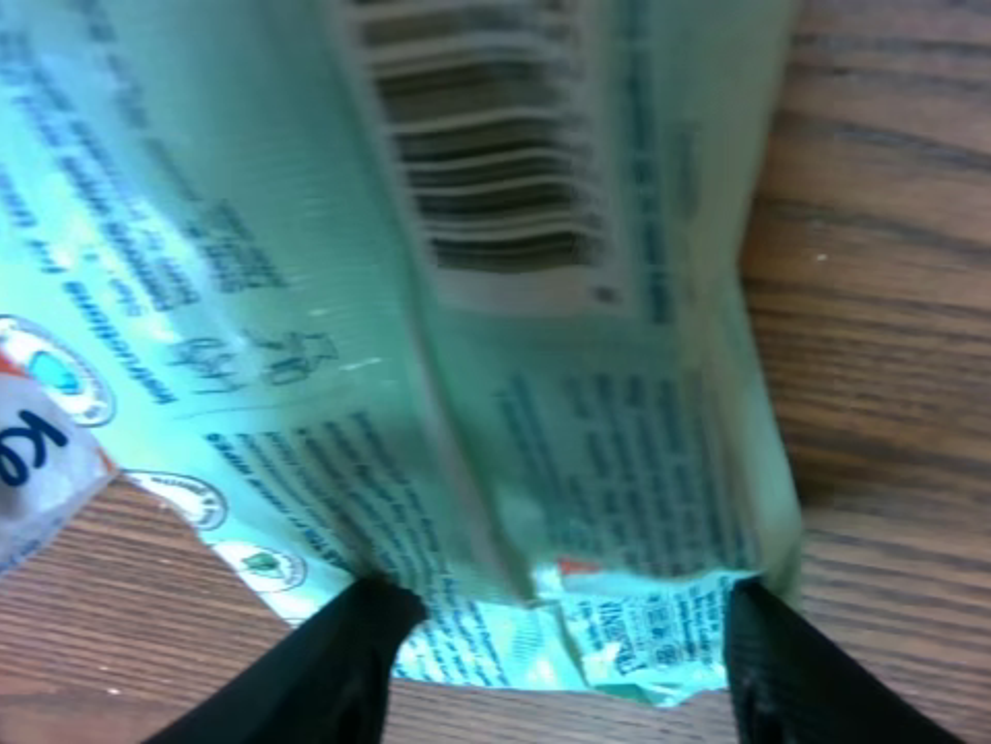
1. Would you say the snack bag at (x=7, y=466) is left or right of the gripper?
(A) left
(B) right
A
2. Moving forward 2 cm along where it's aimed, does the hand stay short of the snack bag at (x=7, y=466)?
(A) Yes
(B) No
B
